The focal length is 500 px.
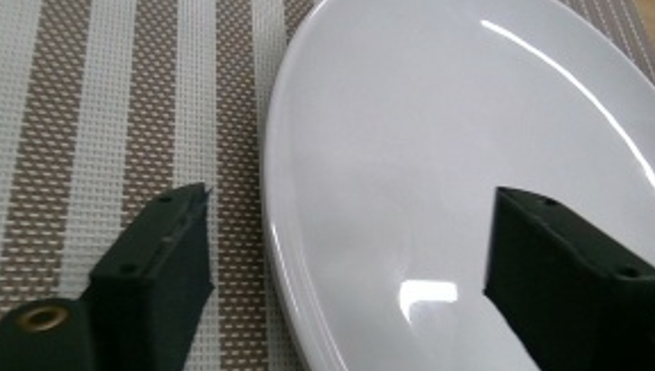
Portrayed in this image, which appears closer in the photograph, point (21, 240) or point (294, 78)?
point (21, 240)

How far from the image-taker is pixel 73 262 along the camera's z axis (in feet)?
0.335

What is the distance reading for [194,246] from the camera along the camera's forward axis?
82 millimetres

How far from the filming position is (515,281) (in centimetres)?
9.0

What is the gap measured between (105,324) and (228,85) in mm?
87

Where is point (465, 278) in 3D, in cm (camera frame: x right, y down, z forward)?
(4.1, 2.8, 14.9)

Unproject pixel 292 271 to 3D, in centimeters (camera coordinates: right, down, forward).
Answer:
(-0.8, 1.8, 10.4)

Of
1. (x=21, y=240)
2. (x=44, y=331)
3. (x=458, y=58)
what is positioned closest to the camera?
(x=44, y=331)

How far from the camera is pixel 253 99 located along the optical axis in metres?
0.139

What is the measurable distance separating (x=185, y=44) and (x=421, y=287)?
0.095 m

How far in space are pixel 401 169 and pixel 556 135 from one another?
7.8cm

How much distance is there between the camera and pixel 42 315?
0.200 feet

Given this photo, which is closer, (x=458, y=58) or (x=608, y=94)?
(x=458, y=58)

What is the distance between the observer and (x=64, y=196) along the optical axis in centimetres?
10.6

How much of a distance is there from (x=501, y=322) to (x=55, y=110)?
13.5cm

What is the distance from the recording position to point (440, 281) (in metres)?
0.145

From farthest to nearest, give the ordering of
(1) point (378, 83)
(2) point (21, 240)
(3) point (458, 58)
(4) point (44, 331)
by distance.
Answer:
(3) point (458, 58), (1) point (378, 83), (2) point (21, 240), (4) point (44, 331)

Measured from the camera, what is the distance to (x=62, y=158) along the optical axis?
4.30 inches

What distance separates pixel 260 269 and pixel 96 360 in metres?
0.065

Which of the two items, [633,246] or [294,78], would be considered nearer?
[294,78]

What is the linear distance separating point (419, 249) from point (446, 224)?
0.58 inches

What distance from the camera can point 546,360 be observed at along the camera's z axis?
80 mm

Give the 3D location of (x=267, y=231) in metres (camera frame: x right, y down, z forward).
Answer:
(-0.013, 0.010, 0.106)
